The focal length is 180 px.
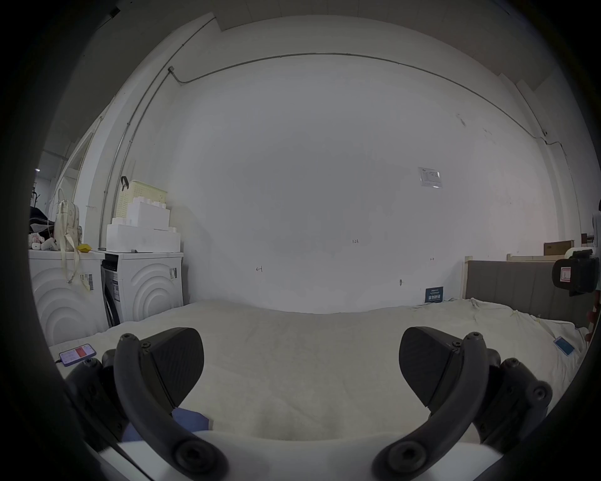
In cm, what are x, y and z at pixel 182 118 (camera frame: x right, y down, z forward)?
(-130.5, -134.5, 135.3)

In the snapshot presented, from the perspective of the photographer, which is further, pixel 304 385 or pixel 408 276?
pixel 408 276

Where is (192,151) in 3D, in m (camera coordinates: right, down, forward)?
(-0.997, -0.826, 1.296)

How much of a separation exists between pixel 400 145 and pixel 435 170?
36.0 cm

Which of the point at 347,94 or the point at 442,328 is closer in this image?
the point at 442,328

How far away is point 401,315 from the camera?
0.887 m

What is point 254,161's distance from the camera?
48.07 inches

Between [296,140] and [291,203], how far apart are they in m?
0.508

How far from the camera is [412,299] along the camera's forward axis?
1.063 meters

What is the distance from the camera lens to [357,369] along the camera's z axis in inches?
17.85

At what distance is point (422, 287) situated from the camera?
1.063m

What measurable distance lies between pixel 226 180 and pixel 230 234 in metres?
0.425

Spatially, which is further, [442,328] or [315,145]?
[315,145]

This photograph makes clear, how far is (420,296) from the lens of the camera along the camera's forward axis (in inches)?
41.66

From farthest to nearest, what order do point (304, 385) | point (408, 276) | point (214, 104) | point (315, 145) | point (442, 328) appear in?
1. point (214, 104)
2. point (315, 145)
3. point (408, 276)
4. point (442, 328)
5. point (304, 385)

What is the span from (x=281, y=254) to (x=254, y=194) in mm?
464

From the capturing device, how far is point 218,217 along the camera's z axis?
122.6 centimetres

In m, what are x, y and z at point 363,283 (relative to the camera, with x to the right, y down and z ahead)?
(0.412, 0.278, 1.104)

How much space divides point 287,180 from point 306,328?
94.3cm

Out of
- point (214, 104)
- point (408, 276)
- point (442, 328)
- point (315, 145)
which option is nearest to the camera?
point (442, 328)

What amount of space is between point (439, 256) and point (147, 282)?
1.966 meters

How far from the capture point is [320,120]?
3.926ft

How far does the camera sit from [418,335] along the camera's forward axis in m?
0.070
